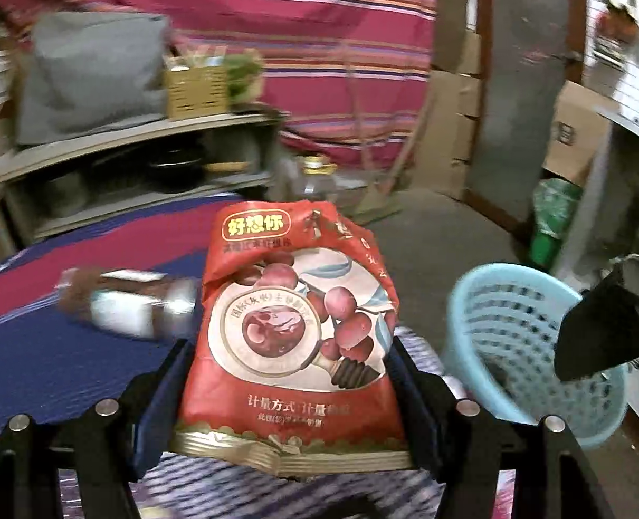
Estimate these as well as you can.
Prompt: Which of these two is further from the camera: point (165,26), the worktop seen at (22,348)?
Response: point (165,26)

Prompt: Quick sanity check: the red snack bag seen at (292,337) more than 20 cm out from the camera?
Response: no

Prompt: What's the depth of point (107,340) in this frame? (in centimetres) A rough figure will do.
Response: 25 cm

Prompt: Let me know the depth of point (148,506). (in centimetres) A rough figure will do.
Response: 14 cm

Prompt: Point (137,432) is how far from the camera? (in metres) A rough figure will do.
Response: 0.06 m

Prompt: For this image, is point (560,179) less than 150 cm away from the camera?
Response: yes

